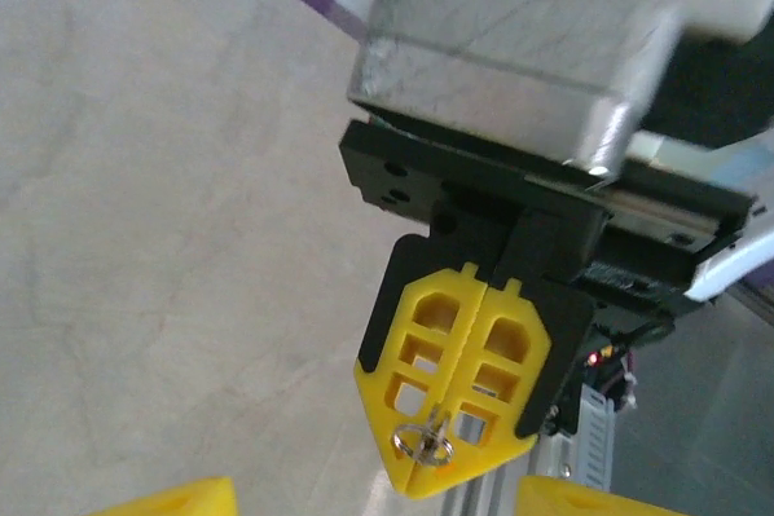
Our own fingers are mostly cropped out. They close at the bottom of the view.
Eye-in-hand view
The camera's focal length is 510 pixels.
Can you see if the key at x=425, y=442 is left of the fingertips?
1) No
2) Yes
1) No
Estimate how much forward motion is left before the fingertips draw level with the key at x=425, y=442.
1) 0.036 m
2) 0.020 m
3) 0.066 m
1) 0.036 m
